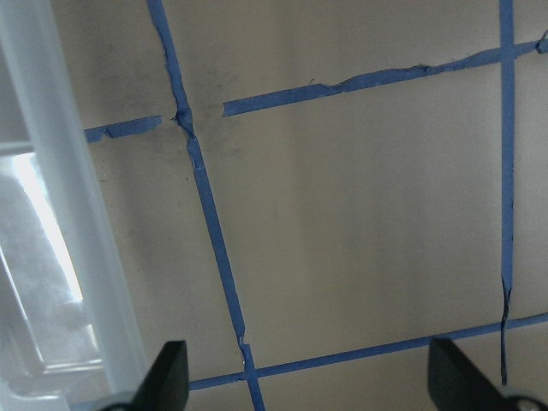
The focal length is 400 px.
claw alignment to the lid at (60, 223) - left by 7.2 in / up by 1.2 in
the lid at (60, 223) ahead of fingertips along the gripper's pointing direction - 6.2 in
